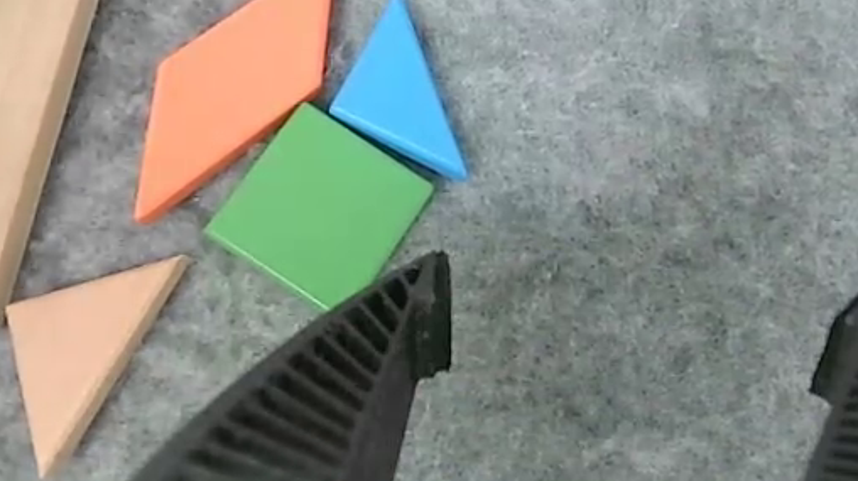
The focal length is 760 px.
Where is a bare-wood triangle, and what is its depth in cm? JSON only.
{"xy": [83, 341], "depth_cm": 15.4}
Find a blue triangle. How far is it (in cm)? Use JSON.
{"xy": [396, 93], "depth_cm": 17.5}
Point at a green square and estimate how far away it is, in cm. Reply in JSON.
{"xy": [323, 208], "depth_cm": 16.6}
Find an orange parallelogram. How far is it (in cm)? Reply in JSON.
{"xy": [233, 105], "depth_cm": 16.9}
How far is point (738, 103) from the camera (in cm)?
19.5
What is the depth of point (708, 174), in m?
0.189
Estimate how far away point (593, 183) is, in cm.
18.4
